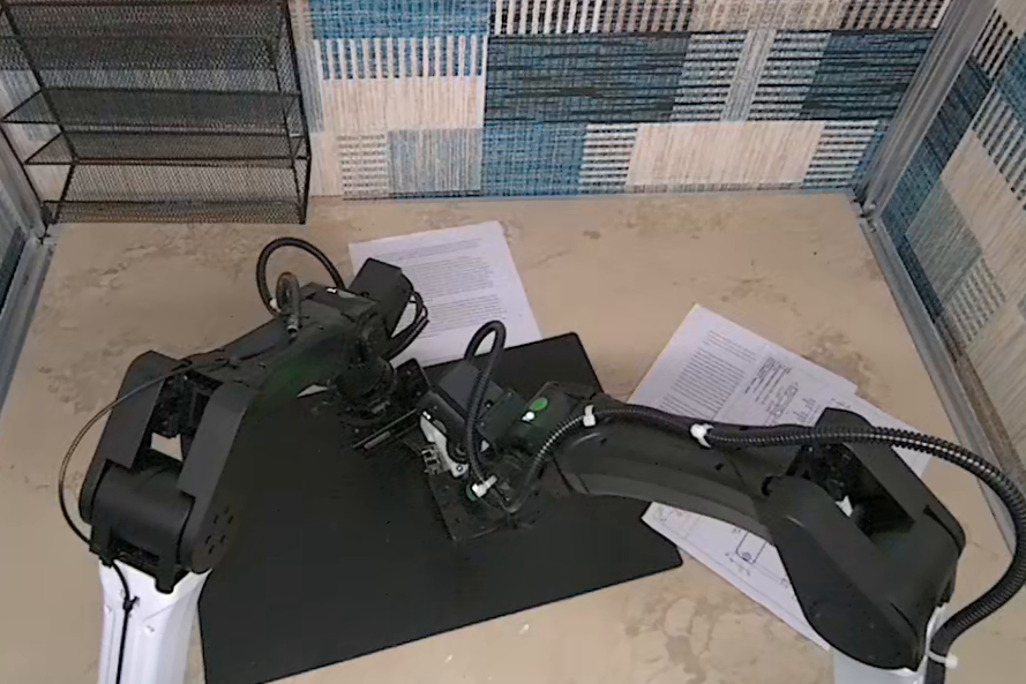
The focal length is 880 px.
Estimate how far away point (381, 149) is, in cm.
120.9
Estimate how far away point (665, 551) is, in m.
0.911
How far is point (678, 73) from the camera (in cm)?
112.6
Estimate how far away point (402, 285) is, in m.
0.881
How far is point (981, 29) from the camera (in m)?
1.033
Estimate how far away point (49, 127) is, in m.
1.148
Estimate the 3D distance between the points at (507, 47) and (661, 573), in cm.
63.9
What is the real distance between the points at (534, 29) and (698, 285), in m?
0.393
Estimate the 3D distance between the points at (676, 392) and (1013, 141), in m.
0.466
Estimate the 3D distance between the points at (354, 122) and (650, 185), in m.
0.437
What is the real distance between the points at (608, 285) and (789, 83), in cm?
35.2
